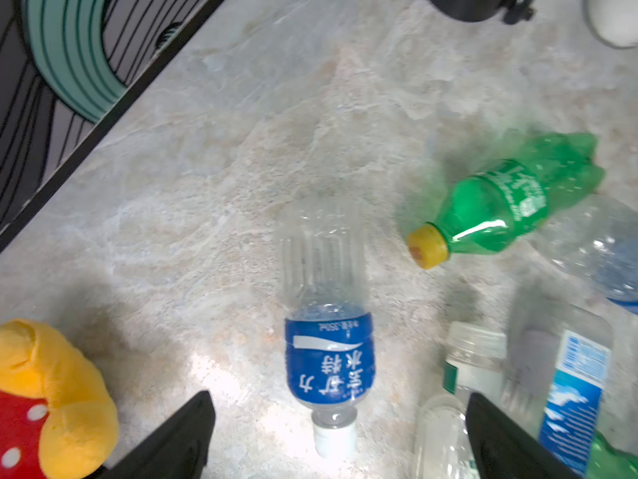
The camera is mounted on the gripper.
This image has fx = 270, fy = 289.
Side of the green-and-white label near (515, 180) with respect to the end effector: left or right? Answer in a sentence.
Relative to my fingers, the green-and-white label near (515, 180) is on my right.
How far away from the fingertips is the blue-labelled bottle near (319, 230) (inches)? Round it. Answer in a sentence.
The straight-line distance between the gripper tips and the blue-labelled bottle near (319, 230) is 6 inches.
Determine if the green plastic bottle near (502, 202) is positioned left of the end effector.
No.
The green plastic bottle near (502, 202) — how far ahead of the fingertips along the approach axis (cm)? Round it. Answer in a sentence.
The green plastic bottle near (502, 202) lies ahead of the gripper tips, along the gripper axis, by 12 centimetres.
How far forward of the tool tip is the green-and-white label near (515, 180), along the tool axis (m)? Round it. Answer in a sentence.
The fingertips would draw level with the green-and-white label near (515, 180) after a forward move of 0.13 metres.
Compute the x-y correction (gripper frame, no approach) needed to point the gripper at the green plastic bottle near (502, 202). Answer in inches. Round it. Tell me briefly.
You'd move 5 inches right and 1 inch up.
